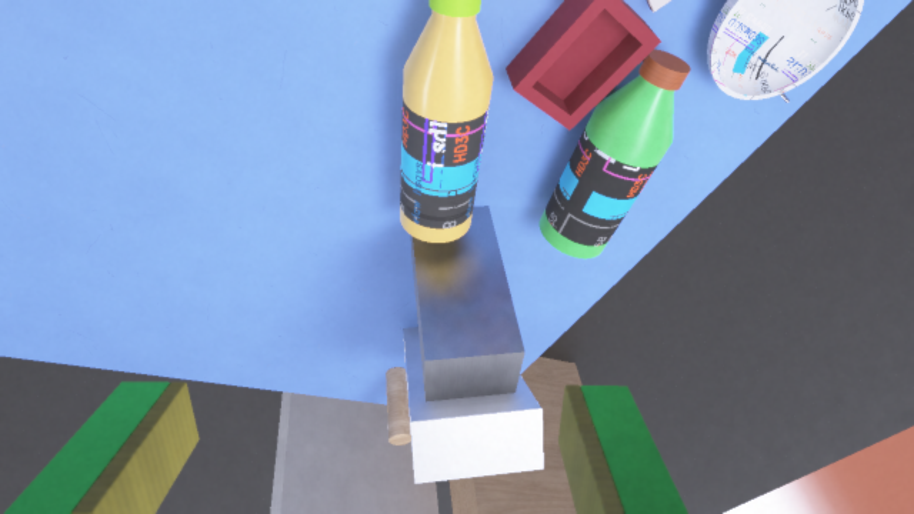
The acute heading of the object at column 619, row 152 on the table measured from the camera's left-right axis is 75 deg.
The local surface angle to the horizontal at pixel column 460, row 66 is 25 deg.
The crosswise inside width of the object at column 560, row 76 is 3.9 cm.
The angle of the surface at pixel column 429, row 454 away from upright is 53 deg.
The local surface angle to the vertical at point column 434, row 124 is 69 deg.
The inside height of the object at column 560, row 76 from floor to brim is 2.0 cm.
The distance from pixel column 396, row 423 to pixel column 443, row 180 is 33.1 cm.
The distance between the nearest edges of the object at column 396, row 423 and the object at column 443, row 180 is 26.7 cm.
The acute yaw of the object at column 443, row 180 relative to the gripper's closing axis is 86 deg.
